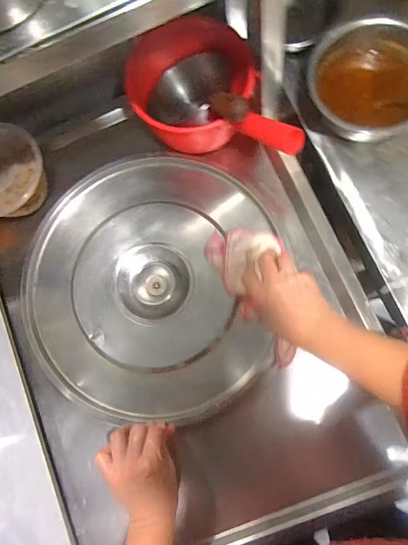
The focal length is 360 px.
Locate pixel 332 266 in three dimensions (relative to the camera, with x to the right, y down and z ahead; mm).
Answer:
(182, -7, 497)

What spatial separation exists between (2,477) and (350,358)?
0.50m

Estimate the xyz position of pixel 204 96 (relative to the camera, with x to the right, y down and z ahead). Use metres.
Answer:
(0.001, -0.266, 0.561)

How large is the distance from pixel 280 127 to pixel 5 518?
24.94 inches

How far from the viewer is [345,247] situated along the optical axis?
497mm

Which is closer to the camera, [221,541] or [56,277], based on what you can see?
[221,541]

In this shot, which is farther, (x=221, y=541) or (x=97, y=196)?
(x=97, y=196)

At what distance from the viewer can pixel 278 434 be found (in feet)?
1.62

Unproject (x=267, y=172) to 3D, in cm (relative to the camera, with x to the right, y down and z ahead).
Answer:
(9.8, -15.0, 55.2)

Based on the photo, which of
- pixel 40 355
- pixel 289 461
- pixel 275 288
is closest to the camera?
pixel 275 288

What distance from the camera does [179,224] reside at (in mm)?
550

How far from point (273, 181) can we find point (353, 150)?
117mm

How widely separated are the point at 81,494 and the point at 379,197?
1.955ft

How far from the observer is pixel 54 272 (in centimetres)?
55.9

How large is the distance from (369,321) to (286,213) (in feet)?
0.64

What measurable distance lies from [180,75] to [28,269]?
37.3 cm

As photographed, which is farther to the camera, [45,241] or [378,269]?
[45,241]

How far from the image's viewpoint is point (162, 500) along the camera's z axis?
0.40 meters

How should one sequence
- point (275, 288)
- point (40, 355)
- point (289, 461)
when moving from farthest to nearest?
1. point (40, 355)
2. point (289, 461)
3. point (275, 288)

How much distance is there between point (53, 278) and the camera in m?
0.56

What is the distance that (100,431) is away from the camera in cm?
54.0

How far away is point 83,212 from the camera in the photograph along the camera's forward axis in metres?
0.55

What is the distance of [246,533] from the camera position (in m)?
0.45
